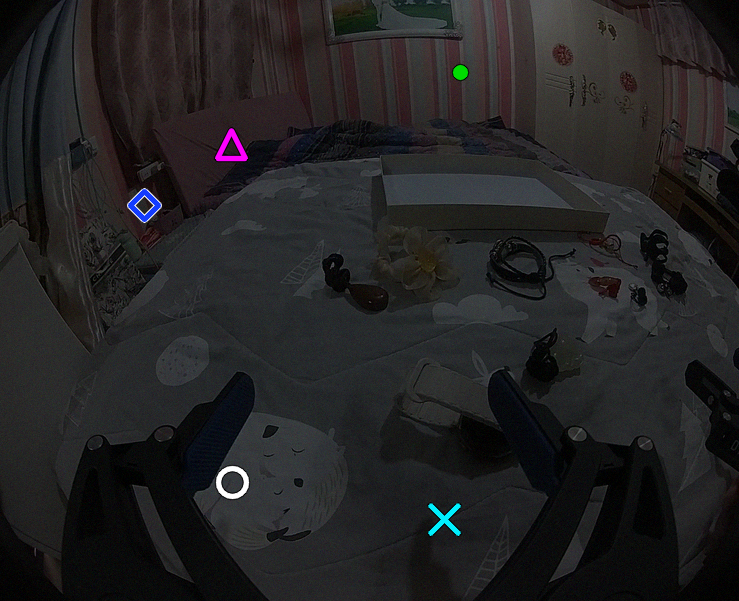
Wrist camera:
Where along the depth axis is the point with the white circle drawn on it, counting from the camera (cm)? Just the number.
13.1
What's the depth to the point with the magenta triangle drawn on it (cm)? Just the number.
155.3
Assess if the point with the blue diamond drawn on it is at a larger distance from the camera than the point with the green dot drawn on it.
no
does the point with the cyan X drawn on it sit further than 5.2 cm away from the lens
yes
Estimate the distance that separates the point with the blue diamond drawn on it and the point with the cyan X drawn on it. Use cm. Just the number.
167.1
